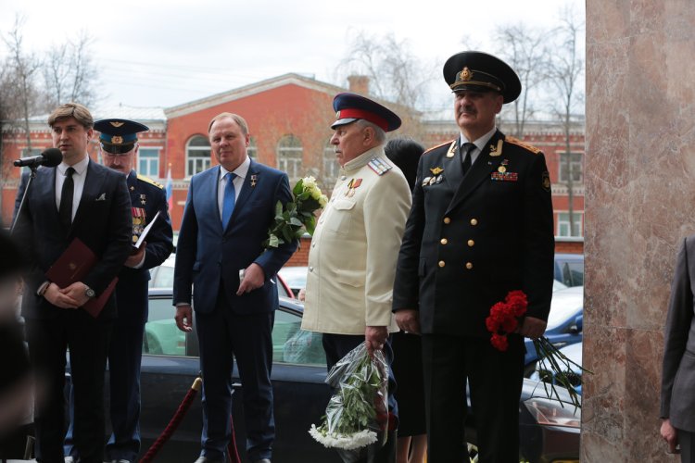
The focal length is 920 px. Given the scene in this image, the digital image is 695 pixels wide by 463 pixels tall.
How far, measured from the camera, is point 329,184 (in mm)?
36125

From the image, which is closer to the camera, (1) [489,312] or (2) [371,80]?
(1) [489,312]

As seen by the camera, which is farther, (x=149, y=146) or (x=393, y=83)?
(x=149, y=146)

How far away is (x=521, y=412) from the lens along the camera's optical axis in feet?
20.2

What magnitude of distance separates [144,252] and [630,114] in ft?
10.1

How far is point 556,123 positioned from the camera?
4438 centimetres

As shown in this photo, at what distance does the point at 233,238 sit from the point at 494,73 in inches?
81.7

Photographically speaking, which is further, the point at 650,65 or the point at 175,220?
the point at 175,220

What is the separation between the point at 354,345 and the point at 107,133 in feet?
8.01

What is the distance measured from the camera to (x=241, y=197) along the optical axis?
229 inches

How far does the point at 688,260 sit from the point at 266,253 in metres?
2.60

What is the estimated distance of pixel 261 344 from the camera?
223 inches

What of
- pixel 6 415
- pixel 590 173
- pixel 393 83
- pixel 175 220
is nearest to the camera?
pixel 6 415

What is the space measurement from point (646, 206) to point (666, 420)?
120 cm

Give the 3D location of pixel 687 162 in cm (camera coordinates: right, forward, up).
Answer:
(168, 456, 34)

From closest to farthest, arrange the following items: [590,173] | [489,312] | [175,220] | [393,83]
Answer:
[489,312] < [590,173] < [393,83] < [175,220]

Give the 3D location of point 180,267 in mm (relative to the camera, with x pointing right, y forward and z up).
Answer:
(-1053, 5812, -225)

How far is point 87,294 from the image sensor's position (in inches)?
207

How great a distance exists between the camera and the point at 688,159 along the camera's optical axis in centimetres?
456

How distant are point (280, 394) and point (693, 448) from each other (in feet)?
10.2

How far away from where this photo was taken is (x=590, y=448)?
4914mm

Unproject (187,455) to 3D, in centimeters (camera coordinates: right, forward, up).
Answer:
(-108, 623, -151)

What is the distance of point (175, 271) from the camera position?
5820 mm
